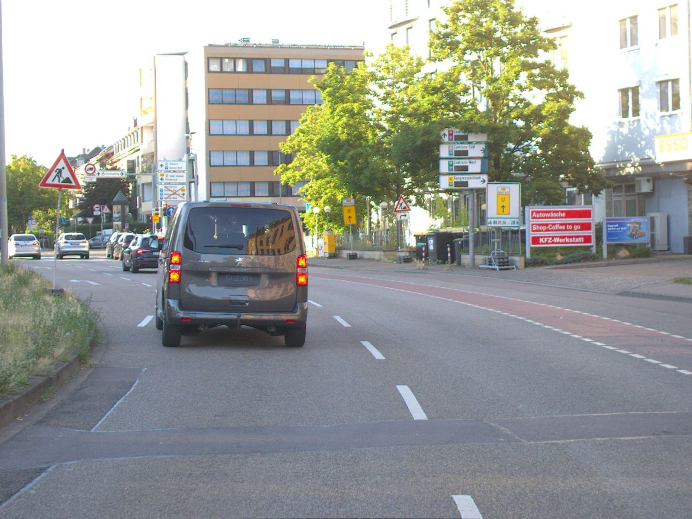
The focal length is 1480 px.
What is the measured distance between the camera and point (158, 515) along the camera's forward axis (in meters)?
7.86

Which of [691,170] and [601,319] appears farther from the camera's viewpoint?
[691,170]

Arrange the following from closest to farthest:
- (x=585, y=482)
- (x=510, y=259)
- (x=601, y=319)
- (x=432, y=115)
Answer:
(x=585, y=482)
(x=601, y=319)
(x=510, y=259)
(x=432, y=115)

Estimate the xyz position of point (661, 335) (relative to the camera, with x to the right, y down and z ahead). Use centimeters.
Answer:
(448, 107, 2102)

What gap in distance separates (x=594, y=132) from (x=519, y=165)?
3.64 m

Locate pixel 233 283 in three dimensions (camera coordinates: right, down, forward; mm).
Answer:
(-1374, 292, 18091)

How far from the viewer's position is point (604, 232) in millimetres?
53064

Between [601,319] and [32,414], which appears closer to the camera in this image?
[32,414]

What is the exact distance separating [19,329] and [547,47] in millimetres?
42757

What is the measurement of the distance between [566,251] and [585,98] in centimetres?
601

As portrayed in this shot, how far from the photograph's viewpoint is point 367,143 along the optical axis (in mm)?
68110

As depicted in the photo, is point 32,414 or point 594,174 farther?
point 594,174

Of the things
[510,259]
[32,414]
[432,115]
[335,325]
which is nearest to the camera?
[32,414]

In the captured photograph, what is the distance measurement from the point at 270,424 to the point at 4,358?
3.34 meters

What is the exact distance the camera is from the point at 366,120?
223 feet

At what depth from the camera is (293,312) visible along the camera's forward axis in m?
18.2

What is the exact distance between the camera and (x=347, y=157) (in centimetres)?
7022

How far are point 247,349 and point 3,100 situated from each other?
21.3 ft

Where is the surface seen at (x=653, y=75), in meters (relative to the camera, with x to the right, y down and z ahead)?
(11.93, -7.12, 57.44)

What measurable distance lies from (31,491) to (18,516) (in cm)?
71

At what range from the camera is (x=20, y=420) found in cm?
1149

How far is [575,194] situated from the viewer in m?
54.8

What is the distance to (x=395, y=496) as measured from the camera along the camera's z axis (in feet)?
27.7
